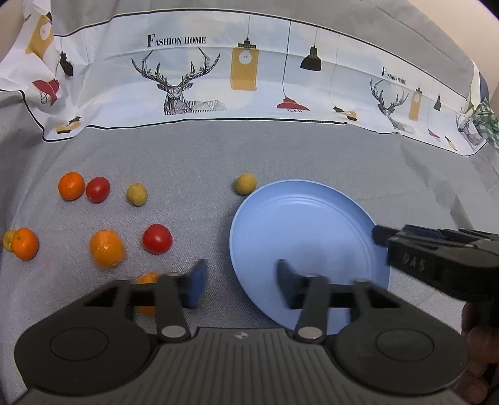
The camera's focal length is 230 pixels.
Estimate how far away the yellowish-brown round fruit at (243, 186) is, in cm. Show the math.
True size ≈ 3.2 cm
Endpoints: (237, 193), (254, 176)
Size in the image = √((254 - 237)² + (193 - 176)²) = 24 px
Depth = focal length × true size / size in the image = 230 × 3.2 / 24 = 30.7 cm
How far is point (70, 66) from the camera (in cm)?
30.7
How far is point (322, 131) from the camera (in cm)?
43.4
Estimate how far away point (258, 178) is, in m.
0.33
